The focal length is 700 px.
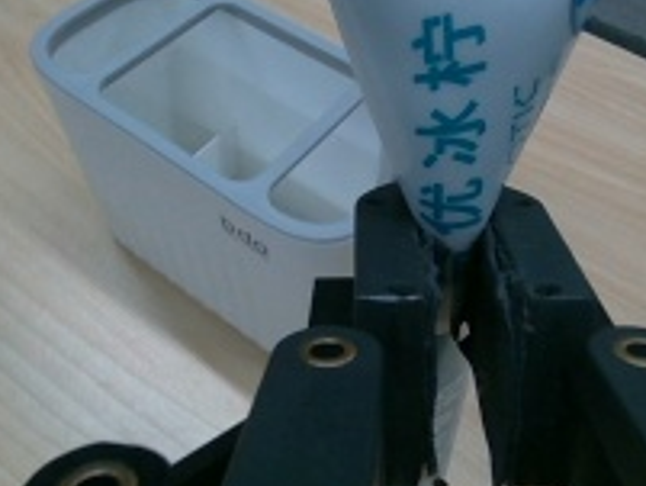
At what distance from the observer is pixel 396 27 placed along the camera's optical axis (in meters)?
0.066

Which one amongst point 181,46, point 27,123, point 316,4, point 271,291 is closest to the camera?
point 271,291

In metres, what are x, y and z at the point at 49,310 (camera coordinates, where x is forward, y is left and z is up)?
(0.323, 0.120, -0.029)

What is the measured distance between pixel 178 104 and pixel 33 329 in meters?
0.117

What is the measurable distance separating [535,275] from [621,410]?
0.021 meters

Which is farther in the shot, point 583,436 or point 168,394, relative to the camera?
point 168,394

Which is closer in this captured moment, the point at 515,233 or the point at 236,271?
the point at 515,233

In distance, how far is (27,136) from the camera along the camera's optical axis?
1.251 feet

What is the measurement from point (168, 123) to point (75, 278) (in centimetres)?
8.6

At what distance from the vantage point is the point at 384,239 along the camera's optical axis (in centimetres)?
8.8

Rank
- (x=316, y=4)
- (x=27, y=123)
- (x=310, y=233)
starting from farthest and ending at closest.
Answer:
(x=316, y=4), (x=27, y=123), (x=310, y=233)

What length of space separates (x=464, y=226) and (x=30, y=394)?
0.261 meters

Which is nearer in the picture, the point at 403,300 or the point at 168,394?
the point at 403,300

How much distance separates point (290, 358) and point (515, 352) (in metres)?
0.026

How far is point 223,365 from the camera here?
30.9 centimetres

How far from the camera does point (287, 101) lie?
0.293 m

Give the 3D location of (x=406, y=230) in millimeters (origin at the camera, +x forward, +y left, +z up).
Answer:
(89, -11, 2)

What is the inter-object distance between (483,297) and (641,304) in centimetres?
27.2

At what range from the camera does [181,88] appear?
0.295 m

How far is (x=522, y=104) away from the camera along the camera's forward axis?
2.85 inches

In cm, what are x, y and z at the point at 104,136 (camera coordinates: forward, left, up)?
(25.2, 7.6, 3.8)

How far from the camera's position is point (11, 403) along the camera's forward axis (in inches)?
11.77

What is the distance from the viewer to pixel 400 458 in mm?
81
